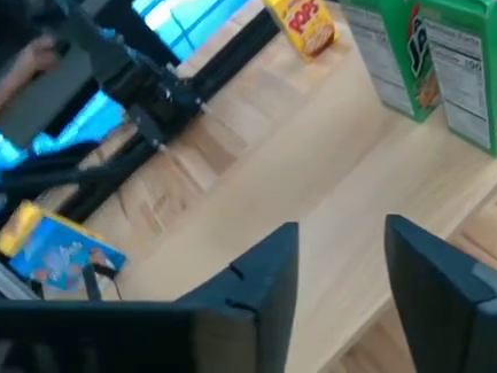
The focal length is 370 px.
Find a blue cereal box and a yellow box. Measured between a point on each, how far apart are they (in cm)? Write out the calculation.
Blue cereal box: at (52, 247), depth ≈ 49.5 cm
Yellow box: at (294, 4), depth ≈ 56.7 cm
Gap in the image plane ≈ 48.2 cm
Depth gap = 56.7 − 49.5 = 7.2 cm
Total distance = √(gap in the image plane² + depth gap²) = √(48.2² + 7.2²) = 48.7 cm
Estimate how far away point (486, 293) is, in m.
0.061
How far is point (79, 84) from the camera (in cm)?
87.4
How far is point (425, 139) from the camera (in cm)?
28.4
